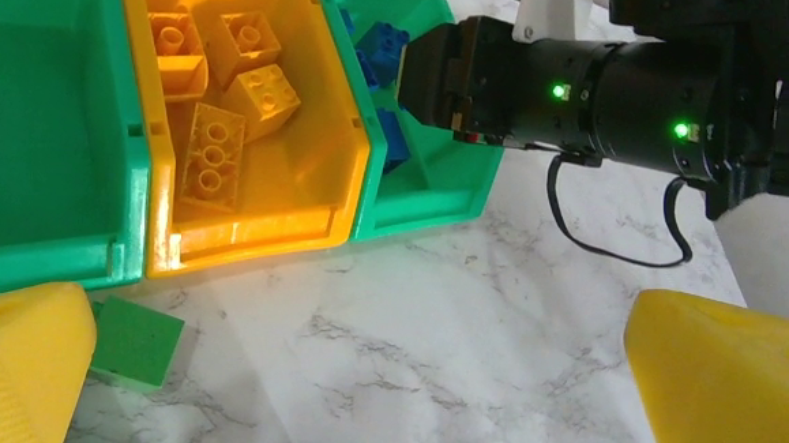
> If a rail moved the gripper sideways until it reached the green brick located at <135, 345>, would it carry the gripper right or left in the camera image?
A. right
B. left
B
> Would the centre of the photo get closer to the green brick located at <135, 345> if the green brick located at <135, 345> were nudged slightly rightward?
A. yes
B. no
A
